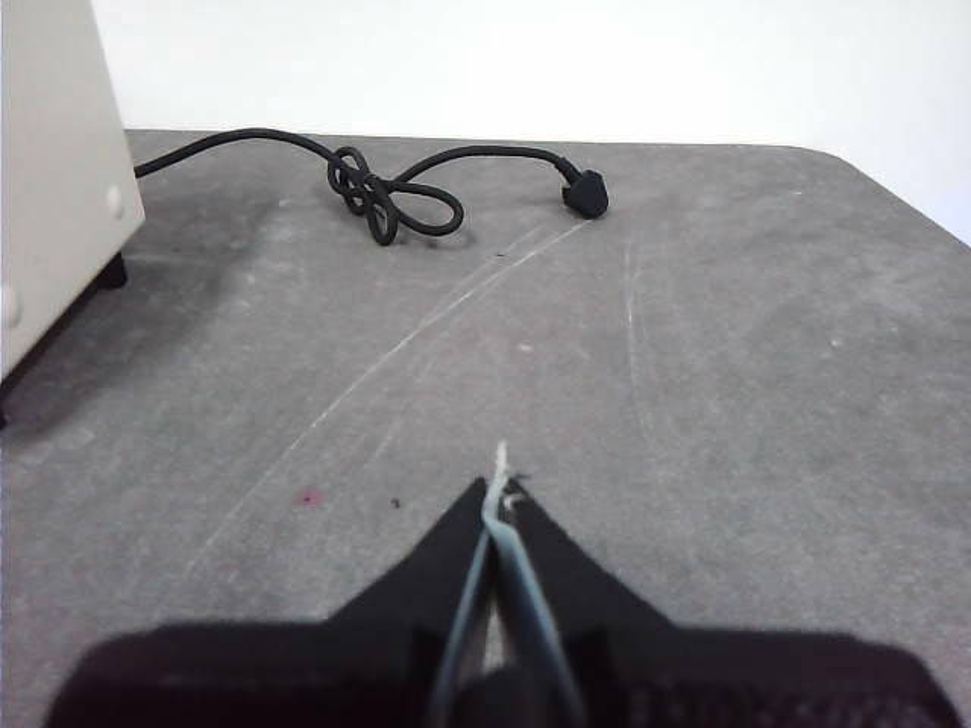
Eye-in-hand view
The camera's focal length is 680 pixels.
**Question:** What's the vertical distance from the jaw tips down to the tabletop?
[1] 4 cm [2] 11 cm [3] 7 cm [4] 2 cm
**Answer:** [2]

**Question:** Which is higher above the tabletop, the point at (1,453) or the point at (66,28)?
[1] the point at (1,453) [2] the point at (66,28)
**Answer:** [2]

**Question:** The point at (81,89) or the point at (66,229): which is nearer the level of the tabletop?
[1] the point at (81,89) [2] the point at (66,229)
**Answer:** [2]

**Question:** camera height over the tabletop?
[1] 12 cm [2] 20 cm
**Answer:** [2]

